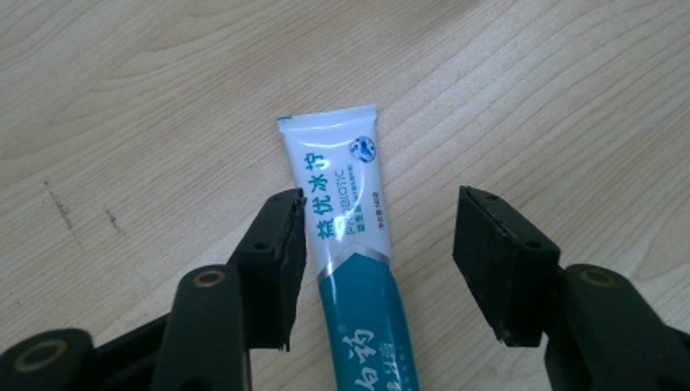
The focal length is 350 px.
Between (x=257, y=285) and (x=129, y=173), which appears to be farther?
(x=129, y=173)

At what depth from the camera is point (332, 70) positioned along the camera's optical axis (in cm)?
17.6

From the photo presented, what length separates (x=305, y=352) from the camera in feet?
0.54

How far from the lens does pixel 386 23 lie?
17.6 cm

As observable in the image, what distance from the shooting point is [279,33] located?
18.0 centimetres

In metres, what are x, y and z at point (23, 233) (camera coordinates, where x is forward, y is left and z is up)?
(0.180, 0.165, -0.019)

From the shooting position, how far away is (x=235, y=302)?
0.203 ft

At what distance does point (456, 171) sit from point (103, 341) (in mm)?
191

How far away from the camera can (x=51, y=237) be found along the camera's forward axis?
0.588 feet

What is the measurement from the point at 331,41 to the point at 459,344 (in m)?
0.16

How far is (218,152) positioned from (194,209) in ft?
0.10

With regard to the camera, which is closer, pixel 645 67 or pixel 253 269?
pixel 253 269

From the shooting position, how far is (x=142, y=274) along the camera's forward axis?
0.17 meters

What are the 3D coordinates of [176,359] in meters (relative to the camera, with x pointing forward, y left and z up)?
(0.052, 0.025, -0.024)

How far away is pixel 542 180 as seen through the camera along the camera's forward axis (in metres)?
0.16

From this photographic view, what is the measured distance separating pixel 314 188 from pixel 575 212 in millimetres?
120

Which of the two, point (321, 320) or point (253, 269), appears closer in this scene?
point (253, 269)
